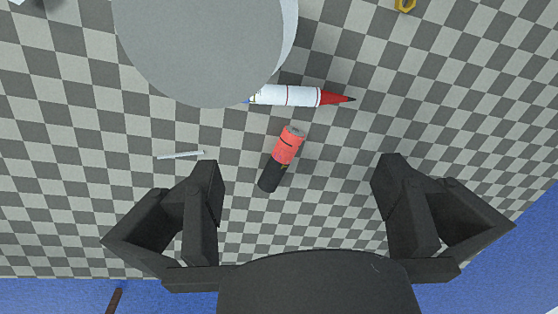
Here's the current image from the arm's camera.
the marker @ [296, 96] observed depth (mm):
197
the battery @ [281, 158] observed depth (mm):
224
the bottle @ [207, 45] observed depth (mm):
45
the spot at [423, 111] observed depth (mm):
238
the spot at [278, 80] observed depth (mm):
204
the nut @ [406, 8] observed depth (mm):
180
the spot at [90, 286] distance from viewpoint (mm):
1746
